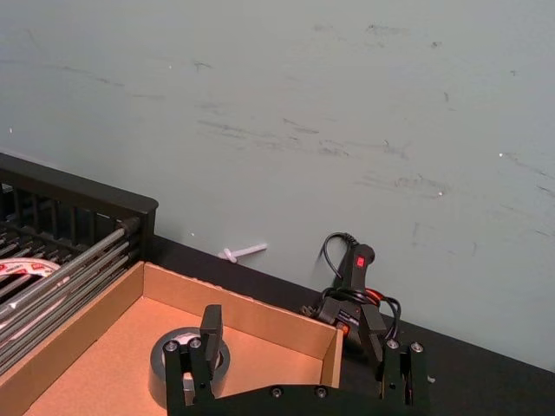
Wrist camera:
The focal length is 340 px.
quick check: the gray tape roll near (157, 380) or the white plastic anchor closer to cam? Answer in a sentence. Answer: The gray tape roll near (157, 380) and the white plastic anchor differ in depth, and the closer of them is the gray tape roll.
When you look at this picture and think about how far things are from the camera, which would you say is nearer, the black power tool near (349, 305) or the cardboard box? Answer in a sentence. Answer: The nearer to the camera, of the black power tool near (349, 305) and the cardboard box, is the cardboard box.
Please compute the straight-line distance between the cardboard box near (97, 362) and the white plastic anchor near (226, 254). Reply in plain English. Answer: Straight-line distance, the cardboard box near (97, 362) to the white plastic anchor near (226, 254): 19 centimeters.
